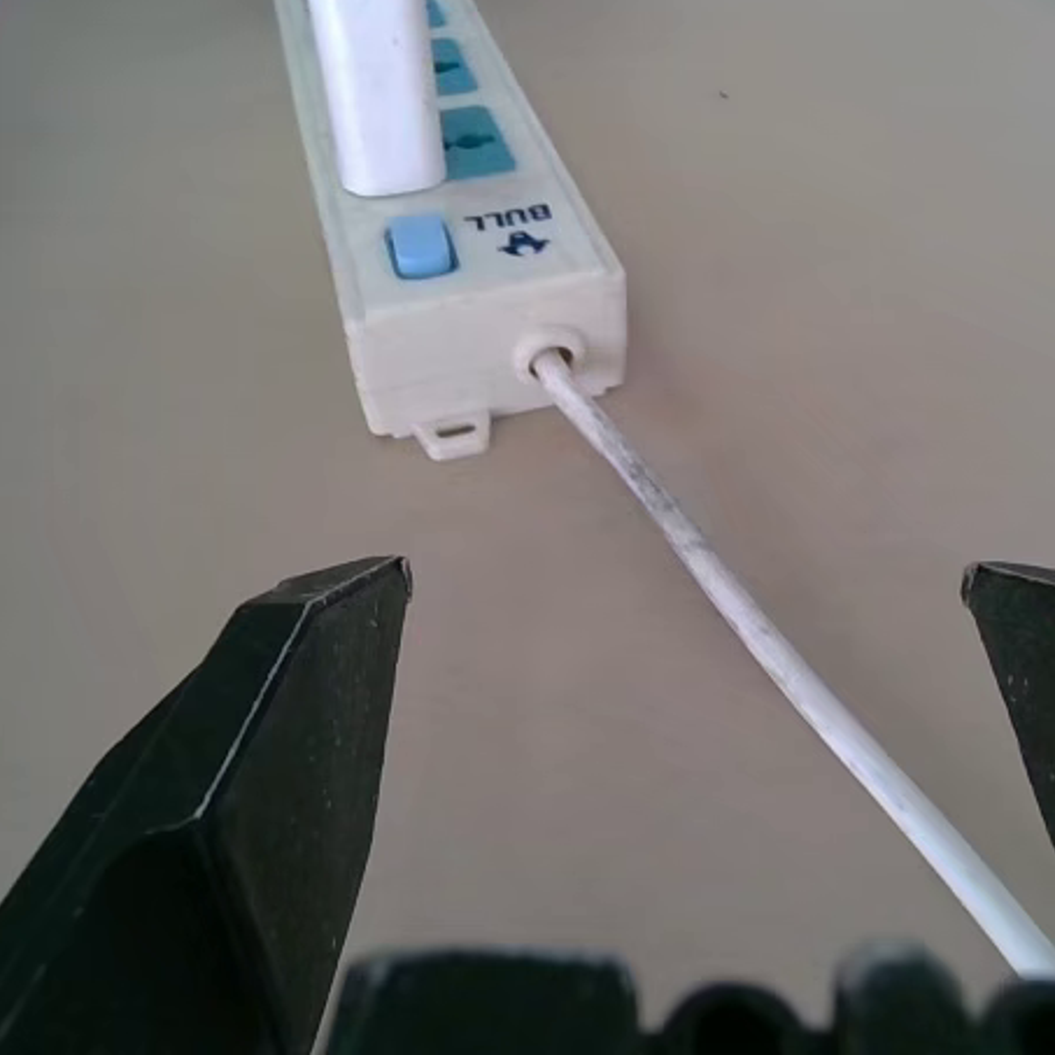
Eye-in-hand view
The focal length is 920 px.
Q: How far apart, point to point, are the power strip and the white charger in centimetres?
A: About 4.7 cm apart.
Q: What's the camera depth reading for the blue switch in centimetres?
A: The blue switch sits about 19.3 cm away.
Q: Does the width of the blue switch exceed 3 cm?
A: No.
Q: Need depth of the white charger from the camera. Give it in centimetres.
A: It's roughly 18.6 cm from the lens.
